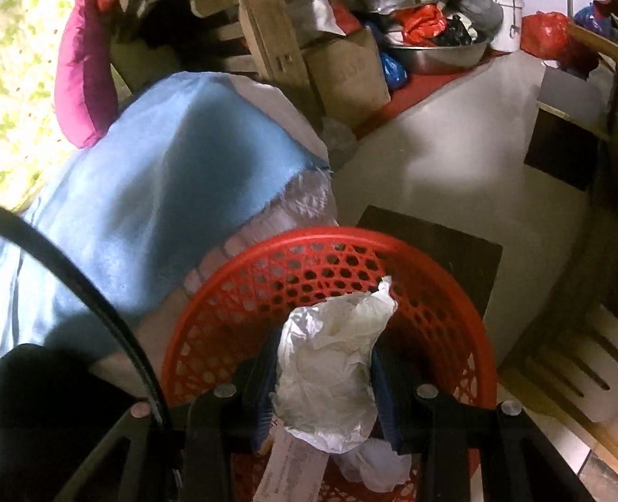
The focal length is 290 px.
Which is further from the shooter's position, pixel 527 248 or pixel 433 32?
pixel 433 32

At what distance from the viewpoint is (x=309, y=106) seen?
25.63 inches

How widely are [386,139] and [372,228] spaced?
54.7 cm

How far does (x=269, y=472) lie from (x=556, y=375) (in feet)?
1.027

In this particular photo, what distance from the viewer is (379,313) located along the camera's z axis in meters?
0.110

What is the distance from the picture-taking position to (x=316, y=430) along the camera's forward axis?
0.285ft

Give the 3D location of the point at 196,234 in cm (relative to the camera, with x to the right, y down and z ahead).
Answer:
(-9.9, -1.5, 24.0)

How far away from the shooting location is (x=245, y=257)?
232mm

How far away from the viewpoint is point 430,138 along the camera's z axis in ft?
2.471

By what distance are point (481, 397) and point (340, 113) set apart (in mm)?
820

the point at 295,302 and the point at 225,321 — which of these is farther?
the point at 295,302

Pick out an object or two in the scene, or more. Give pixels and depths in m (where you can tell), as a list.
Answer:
- crumpled white plastic bag (334,376): 0.095 m
- red mesh basket (457,306)

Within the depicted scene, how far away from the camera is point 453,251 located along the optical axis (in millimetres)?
314

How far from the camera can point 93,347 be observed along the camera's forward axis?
210 mm

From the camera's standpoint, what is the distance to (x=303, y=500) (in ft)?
0.394

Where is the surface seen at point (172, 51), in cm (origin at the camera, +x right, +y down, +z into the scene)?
(-58.1, -83.9, 88.2)

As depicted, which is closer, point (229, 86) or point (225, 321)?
point (225, 321)

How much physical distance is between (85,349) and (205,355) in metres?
0.132
